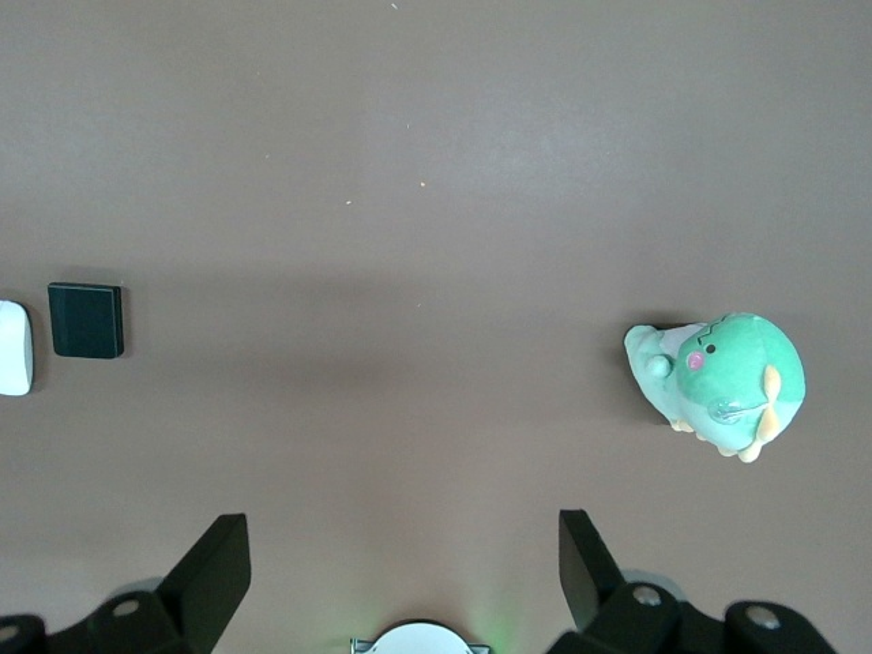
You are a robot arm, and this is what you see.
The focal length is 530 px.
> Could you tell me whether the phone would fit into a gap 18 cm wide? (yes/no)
yes
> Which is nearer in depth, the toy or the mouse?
toy
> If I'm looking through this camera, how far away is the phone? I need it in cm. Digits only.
58.6
